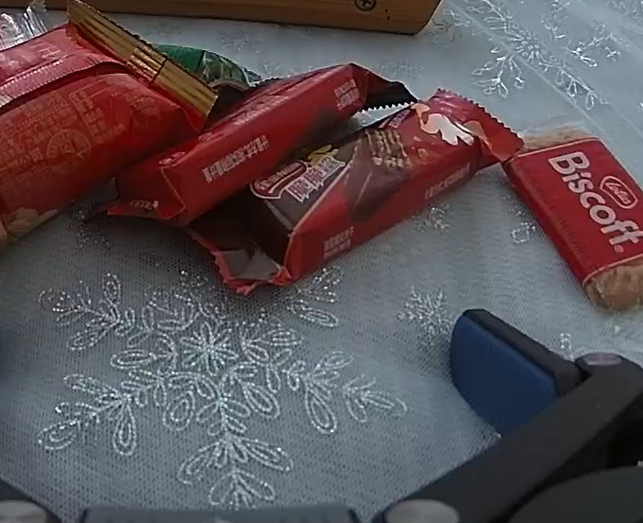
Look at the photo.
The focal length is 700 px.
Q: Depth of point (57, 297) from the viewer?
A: Roughly 0.150 m.
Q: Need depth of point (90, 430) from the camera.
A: Somewhere near 0.129 m.
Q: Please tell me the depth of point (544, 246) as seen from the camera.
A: Point (544, 246) sits about 0.176 m away.
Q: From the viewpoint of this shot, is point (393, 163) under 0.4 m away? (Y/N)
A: Y
